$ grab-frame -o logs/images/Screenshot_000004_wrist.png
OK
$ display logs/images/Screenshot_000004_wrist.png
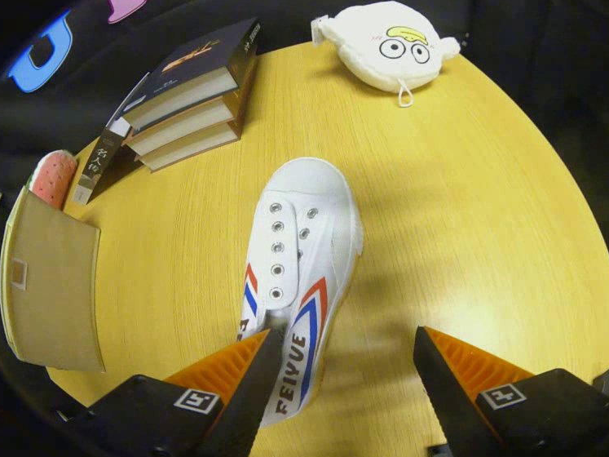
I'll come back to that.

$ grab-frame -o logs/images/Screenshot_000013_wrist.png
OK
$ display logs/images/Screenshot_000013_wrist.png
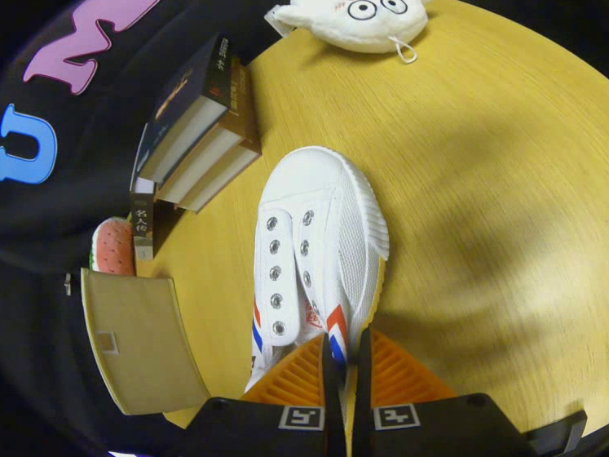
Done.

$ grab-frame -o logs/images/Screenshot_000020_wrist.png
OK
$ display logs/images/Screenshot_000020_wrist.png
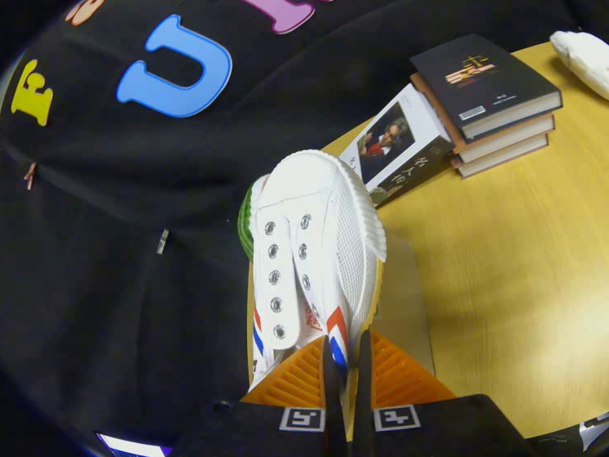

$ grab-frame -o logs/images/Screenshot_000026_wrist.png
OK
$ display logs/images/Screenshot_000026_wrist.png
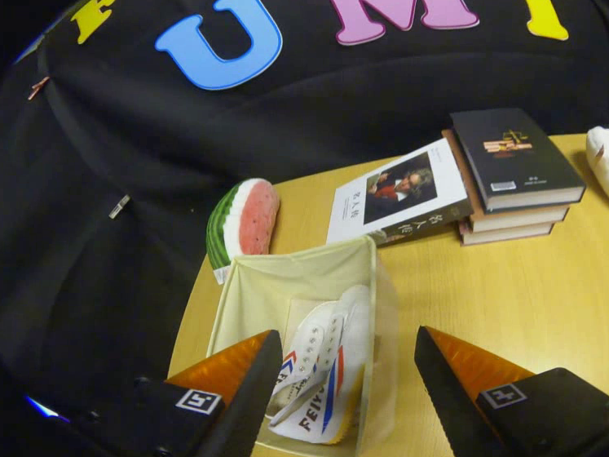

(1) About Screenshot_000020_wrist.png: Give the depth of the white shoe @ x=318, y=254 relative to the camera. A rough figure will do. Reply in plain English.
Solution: Its depth is about 14 cm.
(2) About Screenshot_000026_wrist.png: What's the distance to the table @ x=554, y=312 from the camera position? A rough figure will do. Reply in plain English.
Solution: Close to 24 cm.
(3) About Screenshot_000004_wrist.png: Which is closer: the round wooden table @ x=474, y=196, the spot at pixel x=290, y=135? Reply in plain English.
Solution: It's the round wooden table @ x=474, y=196.
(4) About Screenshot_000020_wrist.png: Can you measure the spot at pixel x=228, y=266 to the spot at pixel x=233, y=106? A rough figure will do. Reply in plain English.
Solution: Roughly 78 cm in a straight line.
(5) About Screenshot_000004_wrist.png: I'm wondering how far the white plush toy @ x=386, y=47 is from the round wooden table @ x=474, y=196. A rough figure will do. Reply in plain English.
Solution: 22 cm or so.
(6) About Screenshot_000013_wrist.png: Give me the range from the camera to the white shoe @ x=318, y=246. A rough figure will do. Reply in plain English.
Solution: It's 14 cm away.
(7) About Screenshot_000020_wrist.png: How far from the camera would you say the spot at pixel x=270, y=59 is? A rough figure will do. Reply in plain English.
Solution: 55 cm from the camera.
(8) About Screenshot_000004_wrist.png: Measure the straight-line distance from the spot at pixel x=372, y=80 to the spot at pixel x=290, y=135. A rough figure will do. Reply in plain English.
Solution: My estimate is 13 cm.
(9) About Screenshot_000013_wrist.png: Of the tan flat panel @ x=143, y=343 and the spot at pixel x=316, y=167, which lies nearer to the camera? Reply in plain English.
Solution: The spot at pixel x=316, y=167 sits closer.
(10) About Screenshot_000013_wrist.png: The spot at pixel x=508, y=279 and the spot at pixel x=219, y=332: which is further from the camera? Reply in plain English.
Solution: I think the spot at pixel x=219, y=332.
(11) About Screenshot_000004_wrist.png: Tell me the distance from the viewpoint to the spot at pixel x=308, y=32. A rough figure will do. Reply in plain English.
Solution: Roughly 47 cm from the viewpoint.
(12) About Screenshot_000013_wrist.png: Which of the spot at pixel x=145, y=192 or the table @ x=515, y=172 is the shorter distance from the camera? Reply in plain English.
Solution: It looks like the table @ x=515, y=172 is nearer.
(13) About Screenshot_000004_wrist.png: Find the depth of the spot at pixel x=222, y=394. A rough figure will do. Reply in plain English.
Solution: The depth is 8 cm.
